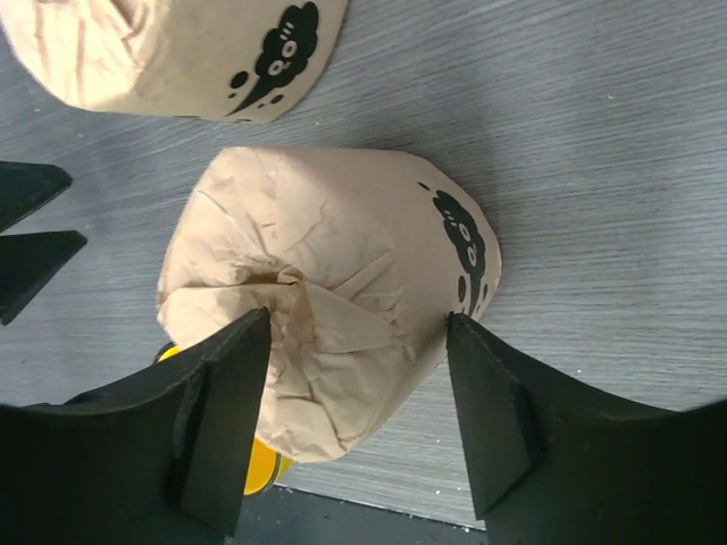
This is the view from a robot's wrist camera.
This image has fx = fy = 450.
farther target (the spot at x=42, y=262, the spot at x=582, y=103):
the spot at x=42, y=262
the spot at x=336, y=228 observed depth:
0.128 m
nearest pick (the spot at x=610, y=211, the spot at x=30, y=224):
the spot at x=610, y=211
farther from camera (the spot at x=309, y=325 vs the spot at x=668, y=296):
the spot at x=668, y=296
